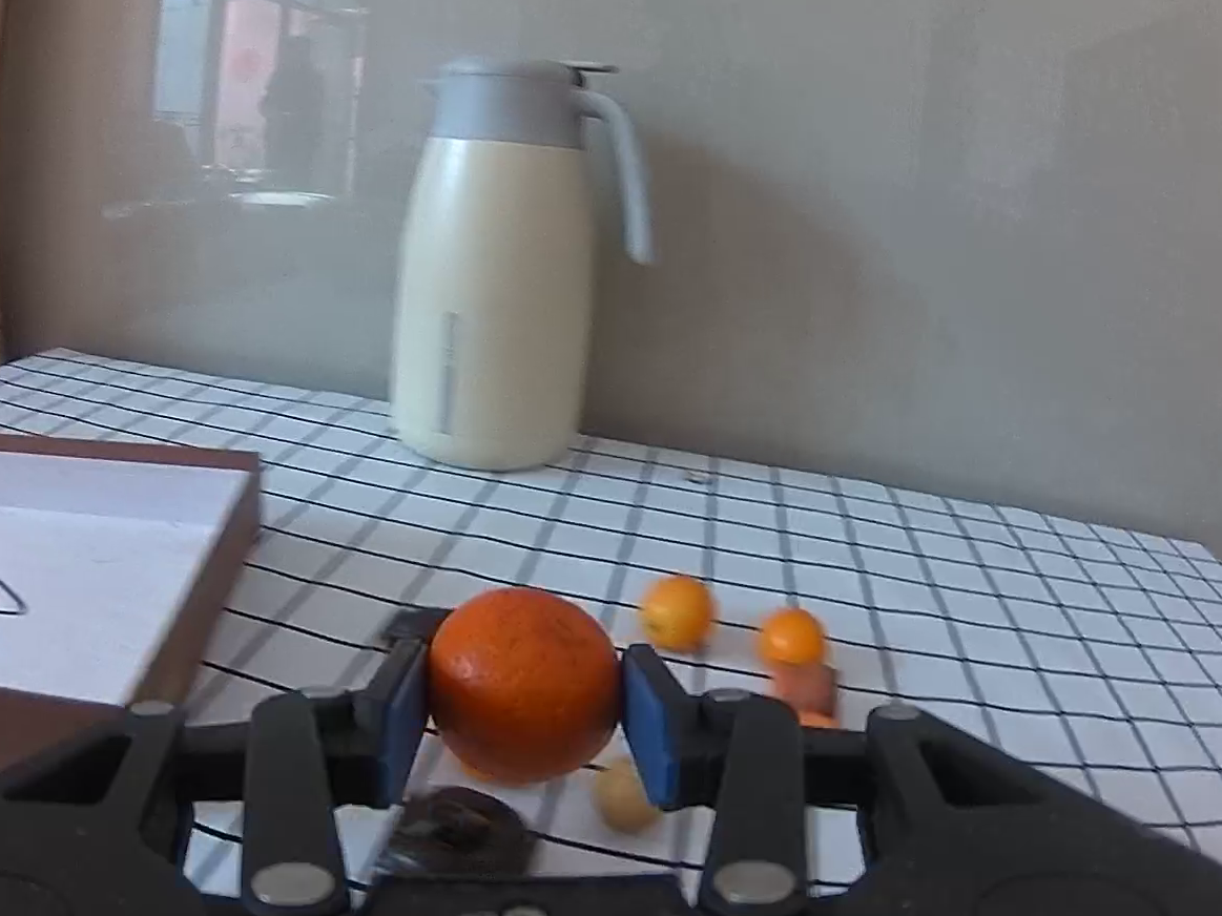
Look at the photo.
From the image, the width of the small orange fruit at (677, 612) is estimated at 0.034 m.
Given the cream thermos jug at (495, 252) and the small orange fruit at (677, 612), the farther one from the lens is the cream thermos jug.
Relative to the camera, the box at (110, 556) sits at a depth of 0.364 m.
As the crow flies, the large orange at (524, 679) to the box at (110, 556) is 0.320 m.
